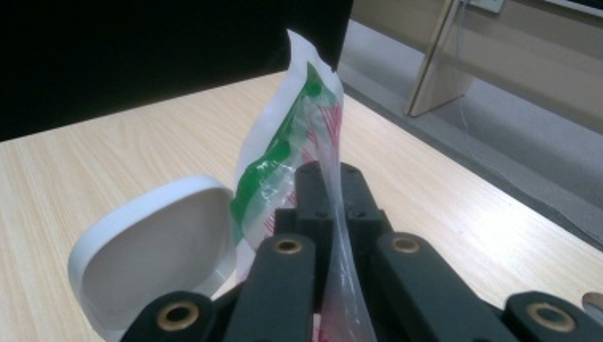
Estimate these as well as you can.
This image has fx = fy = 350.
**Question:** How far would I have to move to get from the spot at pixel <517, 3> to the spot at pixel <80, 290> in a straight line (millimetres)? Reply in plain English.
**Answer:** The spot at pixel <517, 3> and the spot at pixel <80, 290> are 1714 millimetres apart.

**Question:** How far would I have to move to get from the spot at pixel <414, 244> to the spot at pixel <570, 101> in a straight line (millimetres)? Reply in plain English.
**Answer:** The spot at pixel <414, 244> and the spot at pixel <570, 101> are 1740 millimetres apart.

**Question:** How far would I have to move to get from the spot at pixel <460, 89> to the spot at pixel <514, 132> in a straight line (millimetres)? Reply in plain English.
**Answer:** The spot at pixel <460, 89> and the spot at pixel <514, 132> are 388 millimetres apart.

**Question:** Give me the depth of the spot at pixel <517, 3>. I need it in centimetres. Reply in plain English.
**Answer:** In camera coordinates, the spot at pixel <517, 3> has a depth of 137.2 centimetres.

